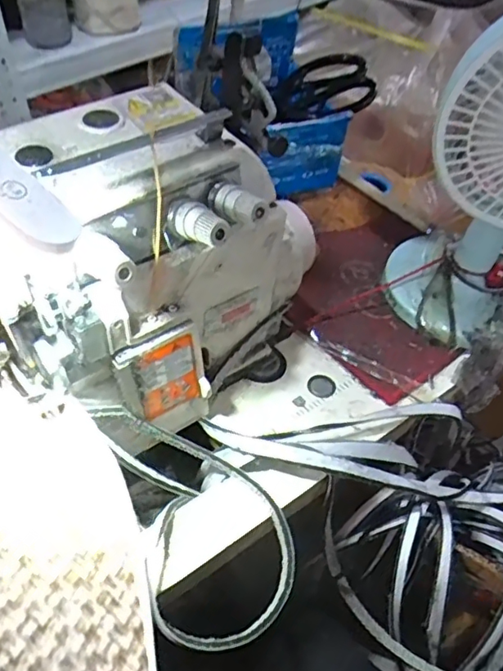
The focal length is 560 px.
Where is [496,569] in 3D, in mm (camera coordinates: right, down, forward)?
(223, 213, 496)

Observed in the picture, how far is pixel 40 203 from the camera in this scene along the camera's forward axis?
28.5cm

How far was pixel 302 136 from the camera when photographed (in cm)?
65.6

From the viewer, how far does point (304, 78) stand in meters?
0.743

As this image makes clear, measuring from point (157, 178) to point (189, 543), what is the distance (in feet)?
0.859

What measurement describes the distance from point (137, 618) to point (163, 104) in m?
0.341

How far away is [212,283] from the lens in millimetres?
438

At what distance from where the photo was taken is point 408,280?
1.968 feet

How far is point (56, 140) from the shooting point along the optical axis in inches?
14.96

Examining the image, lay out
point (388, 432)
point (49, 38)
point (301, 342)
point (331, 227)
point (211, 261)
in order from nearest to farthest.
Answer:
1. point (211, 261)
2. point (388, 432)
3. point (301, 342)
4. point (331, 227)
5. point (49, 38)

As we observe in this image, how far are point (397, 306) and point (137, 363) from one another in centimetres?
30.2

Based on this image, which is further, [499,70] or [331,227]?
[331,227]

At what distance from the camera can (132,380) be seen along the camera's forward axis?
1.330 feet

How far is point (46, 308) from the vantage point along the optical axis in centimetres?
34.4

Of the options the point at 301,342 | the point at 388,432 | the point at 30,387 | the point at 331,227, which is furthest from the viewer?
the point at 331,227

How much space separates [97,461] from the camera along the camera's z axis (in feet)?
1.117

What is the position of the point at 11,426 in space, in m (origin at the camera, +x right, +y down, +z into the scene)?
(-0.149, 0.057, 0.342)

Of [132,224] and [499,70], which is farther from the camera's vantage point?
[499,70]

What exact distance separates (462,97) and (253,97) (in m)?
0.156

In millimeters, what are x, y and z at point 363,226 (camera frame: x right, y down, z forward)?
(131, -125, 691)

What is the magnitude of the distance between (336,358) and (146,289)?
22.9 centimetres

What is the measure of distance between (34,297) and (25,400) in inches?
2.71
